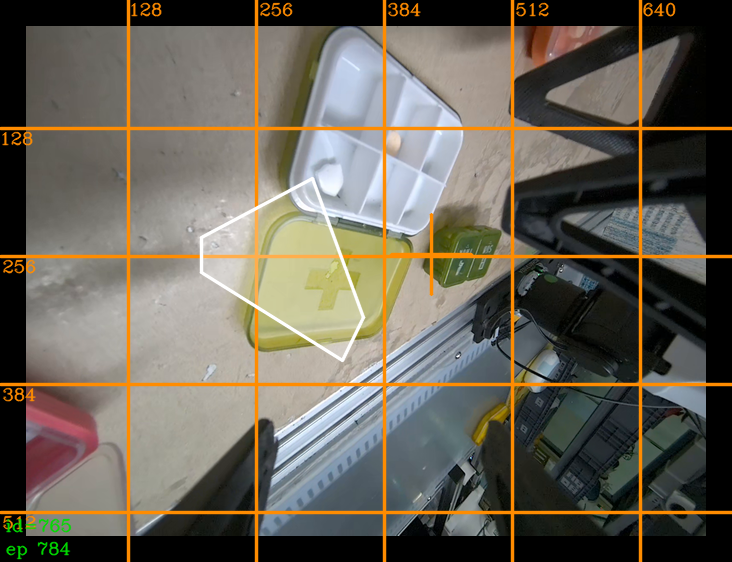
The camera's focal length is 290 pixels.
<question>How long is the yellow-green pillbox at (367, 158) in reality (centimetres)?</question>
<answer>14.0 cm</answer>
